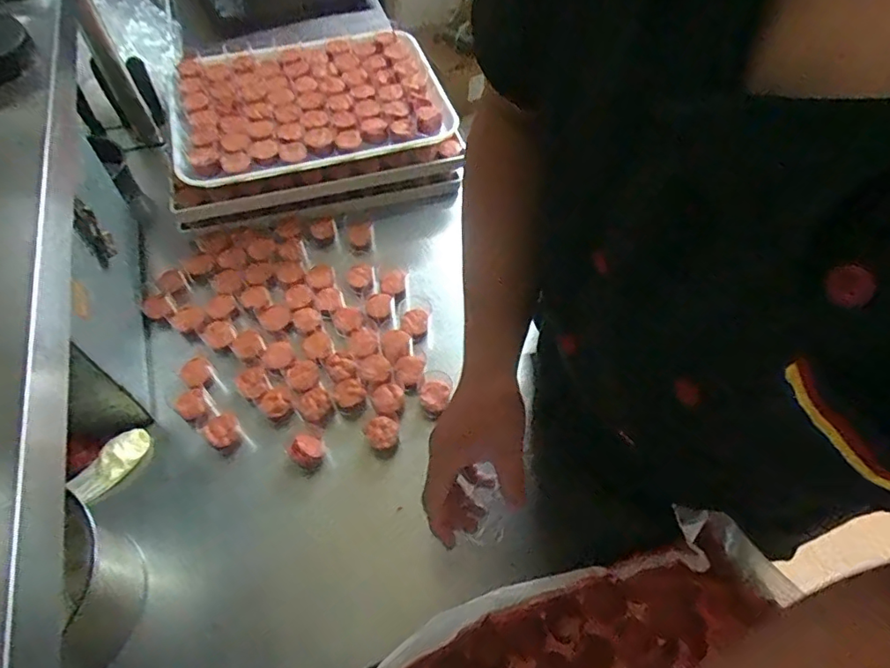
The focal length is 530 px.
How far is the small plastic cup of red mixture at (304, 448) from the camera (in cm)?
64.6
